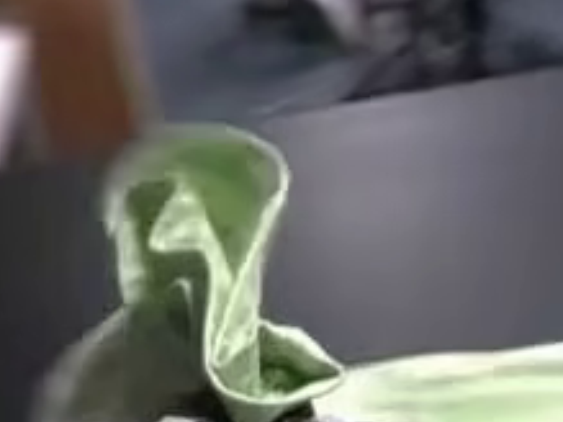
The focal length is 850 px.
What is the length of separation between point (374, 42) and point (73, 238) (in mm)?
2934

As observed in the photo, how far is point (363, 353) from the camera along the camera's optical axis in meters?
0.375

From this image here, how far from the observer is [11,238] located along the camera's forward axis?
50.6 centimetres

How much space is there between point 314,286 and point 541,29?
9.833 ft

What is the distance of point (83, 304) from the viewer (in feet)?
1.422

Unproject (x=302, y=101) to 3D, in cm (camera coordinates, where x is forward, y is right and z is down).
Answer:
(285.6, 6.2, -36.6)

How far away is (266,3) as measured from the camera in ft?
12.448

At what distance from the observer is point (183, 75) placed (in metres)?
3.242

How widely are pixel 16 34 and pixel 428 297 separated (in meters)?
0.743

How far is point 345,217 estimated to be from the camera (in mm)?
482

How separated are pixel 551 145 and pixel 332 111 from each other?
15.6cm

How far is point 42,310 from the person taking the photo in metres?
0.433

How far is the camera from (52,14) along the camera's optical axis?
114.6cm

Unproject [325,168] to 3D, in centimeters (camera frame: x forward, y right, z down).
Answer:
(53.7, 2.6, -2.7)

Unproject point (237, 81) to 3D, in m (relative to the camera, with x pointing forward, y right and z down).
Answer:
(3.128, -0.169, -0.480)

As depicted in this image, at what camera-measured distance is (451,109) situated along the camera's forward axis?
595 millimetres

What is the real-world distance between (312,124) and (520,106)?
140 millimetres
